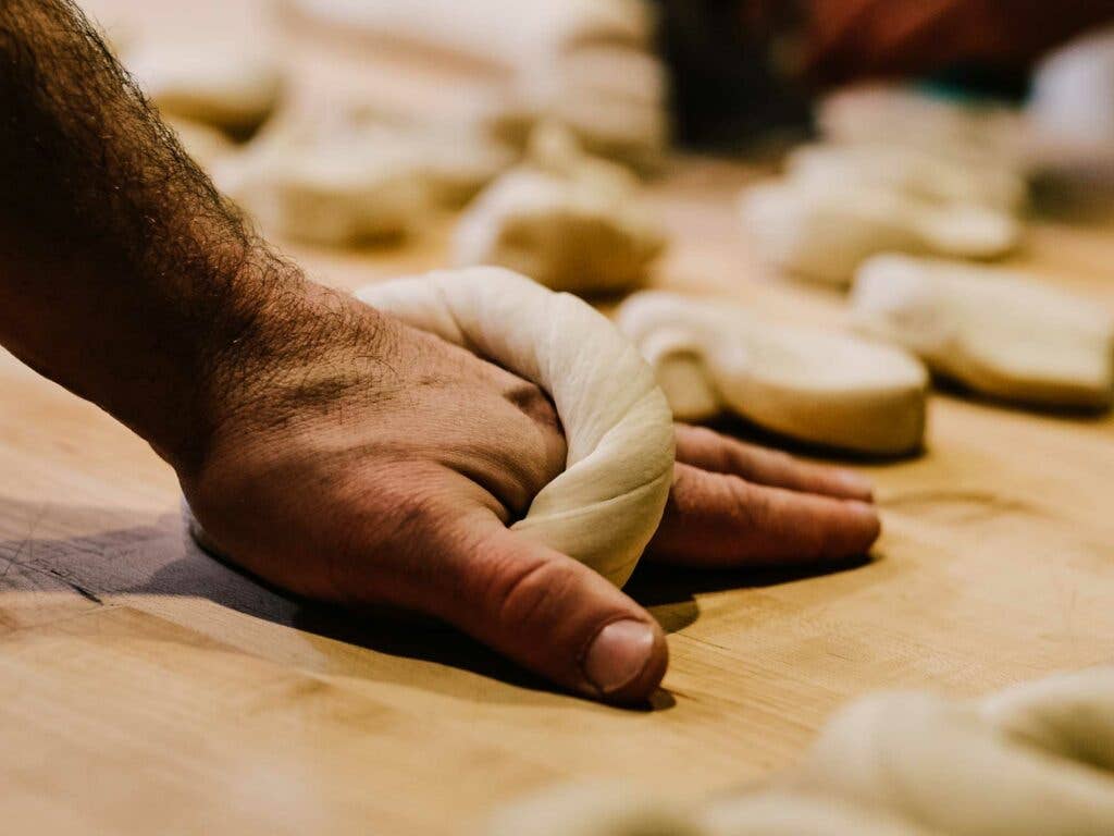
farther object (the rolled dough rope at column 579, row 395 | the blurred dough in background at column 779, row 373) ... blurred dough in background
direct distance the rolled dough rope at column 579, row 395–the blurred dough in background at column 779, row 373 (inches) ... 6.5
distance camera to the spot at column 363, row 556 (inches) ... 16.2
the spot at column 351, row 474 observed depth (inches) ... 16.5
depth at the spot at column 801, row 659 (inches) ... 17.4
